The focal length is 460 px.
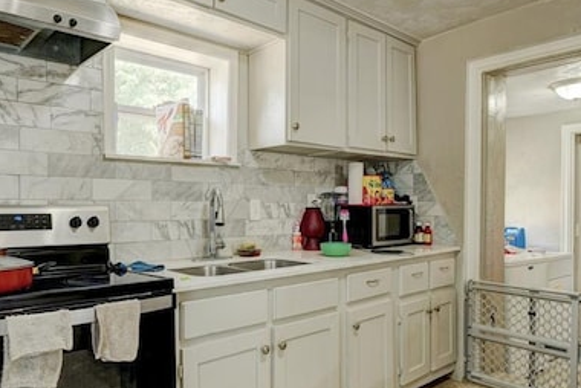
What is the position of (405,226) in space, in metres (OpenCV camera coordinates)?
(0.78, 0.23, 3.24)

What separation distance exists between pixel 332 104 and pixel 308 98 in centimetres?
22

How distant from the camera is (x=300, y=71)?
2.57 m

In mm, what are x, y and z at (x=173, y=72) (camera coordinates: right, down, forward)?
(-656, -673, 2497)

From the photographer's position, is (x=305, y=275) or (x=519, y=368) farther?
(x=519, y=368)

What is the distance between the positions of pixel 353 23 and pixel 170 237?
1.76 metres

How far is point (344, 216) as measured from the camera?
293 cm

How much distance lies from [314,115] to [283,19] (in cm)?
54

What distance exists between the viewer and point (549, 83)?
429cm

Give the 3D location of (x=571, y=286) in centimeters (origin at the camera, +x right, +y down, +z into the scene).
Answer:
(292, 99, 513)

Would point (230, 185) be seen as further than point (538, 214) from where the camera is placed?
No

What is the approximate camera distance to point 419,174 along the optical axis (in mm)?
3438

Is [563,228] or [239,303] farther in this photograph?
[563,228]

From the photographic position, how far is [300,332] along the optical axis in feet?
6.65

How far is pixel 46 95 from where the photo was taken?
1.81 metres

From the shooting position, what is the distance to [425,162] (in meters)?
3.40

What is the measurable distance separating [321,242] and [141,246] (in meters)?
1.22

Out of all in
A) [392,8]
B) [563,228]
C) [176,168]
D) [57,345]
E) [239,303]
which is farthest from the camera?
[563,228]

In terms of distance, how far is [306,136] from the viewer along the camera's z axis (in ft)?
8.55

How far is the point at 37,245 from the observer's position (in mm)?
1647

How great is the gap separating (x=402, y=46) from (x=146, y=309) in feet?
8.86

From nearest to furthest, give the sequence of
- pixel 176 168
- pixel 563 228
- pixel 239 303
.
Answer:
pixel 239 303, pixel 176 168, pixel 563 228

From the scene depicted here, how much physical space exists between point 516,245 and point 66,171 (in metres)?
4.78
